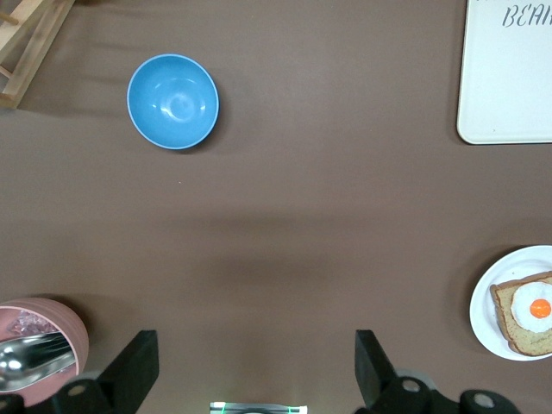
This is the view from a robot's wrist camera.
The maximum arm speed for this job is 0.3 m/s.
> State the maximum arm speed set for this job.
0.3 m/s
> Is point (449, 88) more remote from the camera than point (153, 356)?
yes
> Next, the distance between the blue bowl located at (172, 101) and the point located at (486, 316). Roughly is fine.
Looks like 66 cm.
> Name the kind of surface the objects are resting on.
A plain brownish-grey tabletop
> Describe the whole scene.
A brownish-grey surface holds a blue bowl, a white plate with toast and a fried egg, and a pink container with a shiny metal utensil in it. A white board or tray with dark lettering is at the top right, and part of a wooden frame is at the top left. Black gripper fingers reach in from the bottom edge.
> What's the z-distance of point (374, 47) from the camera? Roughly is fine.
The depth is 53 cm.
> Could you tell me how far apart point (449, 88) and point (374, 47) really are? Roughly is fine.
Somewhere around 14 cm.
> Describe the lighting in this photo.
Soft, fairly even indoor light
